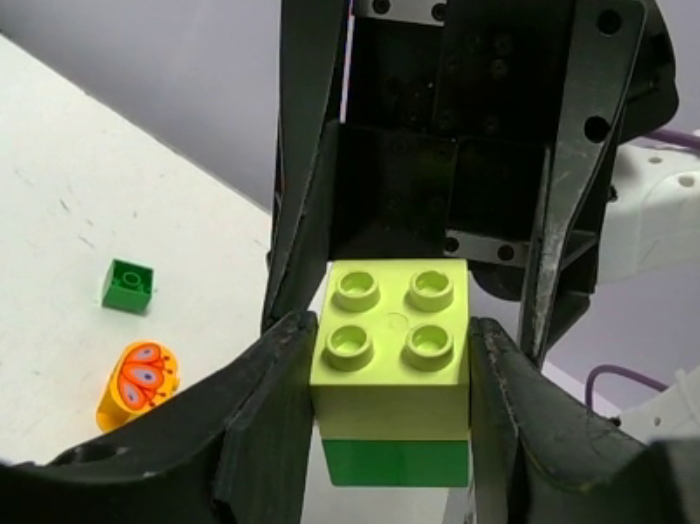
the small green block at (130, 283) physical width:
3.3 centimeters
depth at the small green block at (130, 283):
52.6 centimeters
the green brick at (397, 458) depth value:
15.1 centimeters
